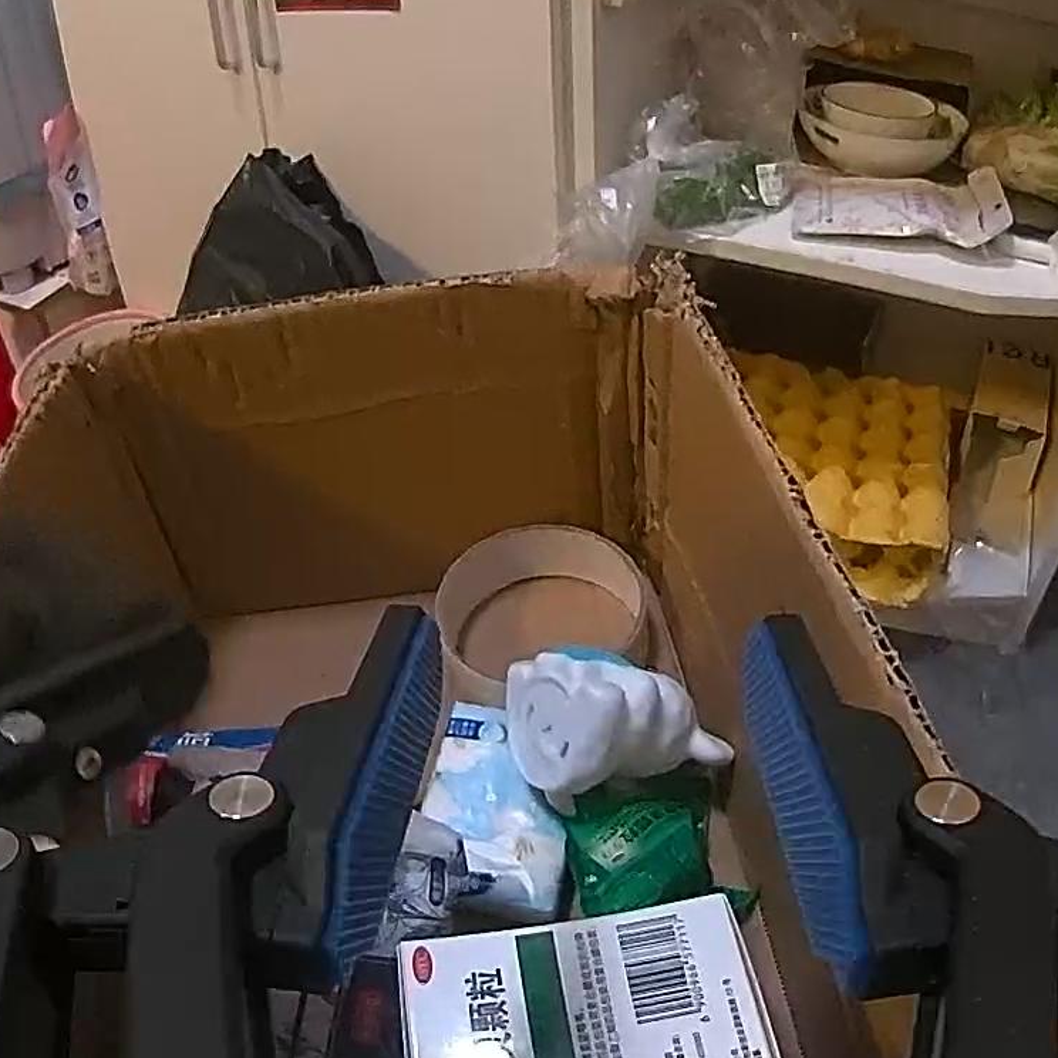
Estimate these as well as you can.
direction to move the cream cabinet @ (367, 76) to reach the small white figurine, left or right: right
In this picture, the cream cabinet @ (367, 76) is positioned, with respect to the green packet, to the left.
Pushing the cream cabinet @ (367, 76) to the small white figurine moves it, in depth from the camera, closer
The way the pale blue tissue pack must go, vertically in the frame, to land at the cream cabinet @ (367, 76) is up.
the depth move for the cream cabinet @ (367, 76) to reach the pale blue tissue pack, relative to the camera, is closer
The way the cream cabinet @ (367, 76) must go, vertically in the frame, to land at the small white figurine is down.
